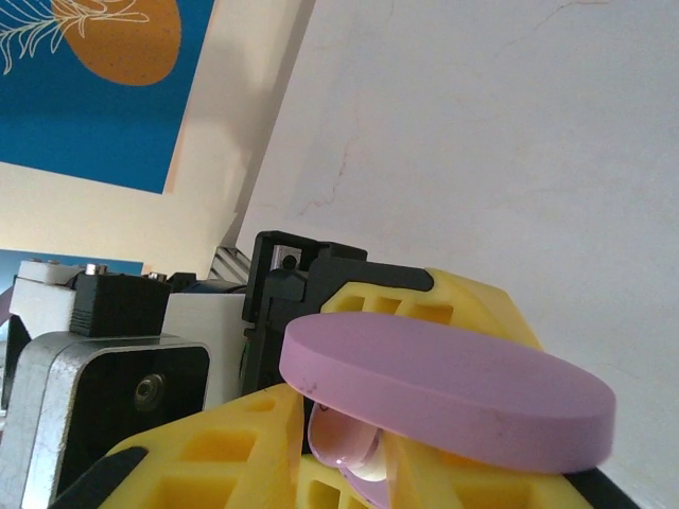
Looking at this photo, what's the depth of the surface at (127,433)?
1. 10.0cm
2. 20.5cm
1
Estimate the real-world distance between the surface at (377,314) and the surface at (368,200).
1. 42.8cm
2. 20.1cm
1
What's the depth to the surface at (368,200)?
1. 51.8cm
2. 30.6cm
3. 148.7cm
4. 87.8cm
1
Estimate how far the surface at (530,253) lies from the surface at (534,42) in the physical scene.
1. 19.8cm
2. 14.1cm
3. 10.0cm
1
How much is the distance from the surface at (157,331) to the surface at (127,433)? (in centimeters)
2.8cm
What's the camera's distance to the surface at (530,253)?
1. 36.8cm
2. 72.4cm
1
